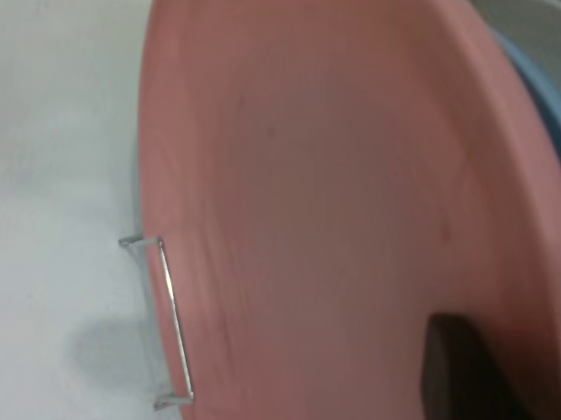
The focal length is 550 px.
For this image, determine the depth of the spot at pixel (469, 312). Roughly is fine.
5 inches.
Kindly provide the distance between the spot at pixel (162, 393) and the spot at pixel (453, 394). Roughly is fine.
9 inches.
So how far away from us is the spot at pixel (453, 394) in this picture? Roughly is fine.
4 inches.
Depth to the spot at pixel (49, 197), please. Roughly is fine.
12 inches.
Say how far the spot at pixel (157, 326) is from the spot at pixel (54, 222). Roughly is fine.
3 inches.
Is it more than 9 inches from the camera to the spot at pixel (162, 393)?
Yes.
